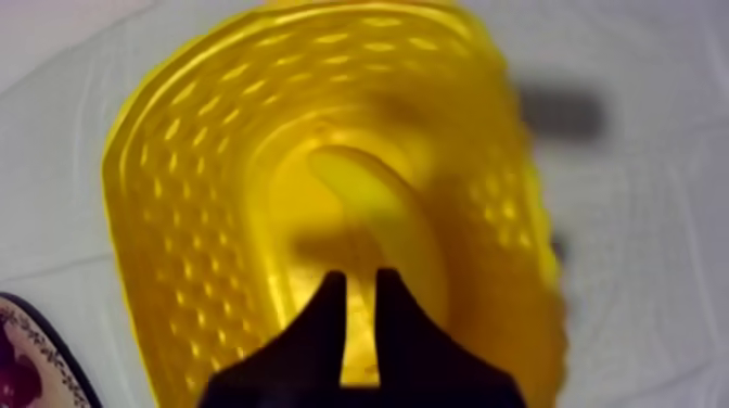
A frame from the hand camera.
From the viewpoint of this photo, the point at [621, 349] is 230 millimeters away.
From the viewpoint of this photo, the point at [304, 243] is 240 millimeters away.
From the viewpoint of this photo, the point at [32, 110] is 305 millimeters away.
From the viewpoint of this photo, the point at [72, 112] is 295 millimeters away.
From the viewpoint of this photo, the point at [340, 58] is 192 millimeters away.
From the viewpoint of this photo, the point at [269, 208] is 244 millimeters away.
